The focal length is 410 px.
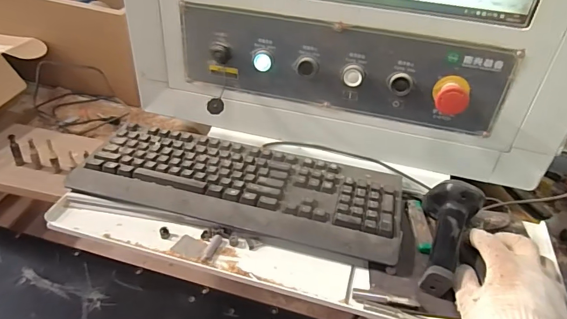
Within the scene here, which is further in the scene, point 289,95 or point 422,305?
point 289,95

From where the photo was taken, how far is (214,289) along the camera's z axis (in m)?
0.702

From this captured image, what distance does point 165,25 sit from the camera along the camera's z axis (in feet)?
1.946

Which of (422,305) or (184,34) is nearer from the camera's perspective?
(422,305)

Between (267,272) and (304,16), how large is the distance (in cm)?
33.4

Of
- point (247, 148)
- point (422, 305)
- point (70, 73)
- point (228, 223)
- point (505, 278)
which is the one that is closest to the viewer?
point (505, 278)

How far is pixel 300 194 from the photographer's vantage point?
1.820 feet

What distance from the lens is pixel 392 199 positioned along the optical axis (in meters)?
0.551

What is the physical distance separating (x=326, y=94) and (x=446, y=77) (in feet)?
0.529

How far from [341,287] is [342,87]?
0.271 m

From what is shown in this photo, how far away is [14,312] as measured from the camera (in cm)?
64.7

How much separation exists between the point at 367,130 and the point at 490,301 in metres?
0.284

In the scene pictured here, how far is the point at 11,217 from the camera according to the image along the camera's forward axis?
80.3cm

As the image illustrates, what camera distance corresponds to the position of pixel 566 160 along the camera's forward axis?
80.6 centimetres

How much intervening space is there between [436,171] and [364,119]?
0.431ft

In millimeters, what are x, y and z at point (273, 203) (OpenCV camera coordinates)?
(-14, 59, 534)

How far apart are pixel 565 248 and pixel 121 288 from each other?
735 millimetres

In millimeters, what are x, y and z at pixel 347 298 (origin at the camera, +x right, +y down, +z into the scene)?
(73, 158, 460)

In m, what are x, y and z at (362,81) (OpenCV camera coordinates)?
(0.109, -0.107, 0.556)

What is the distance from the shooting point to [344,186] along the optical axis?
567 mm

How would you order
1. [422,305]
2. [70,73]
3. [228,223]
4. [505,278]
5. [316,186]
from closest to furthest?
[505,278]
[422,305]
[228,223]
[316,186]
[70,73]

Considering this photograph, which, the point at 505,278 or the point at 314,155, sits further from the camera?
the point at 314,155

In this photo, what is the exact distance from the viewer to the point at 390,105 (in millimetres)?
569
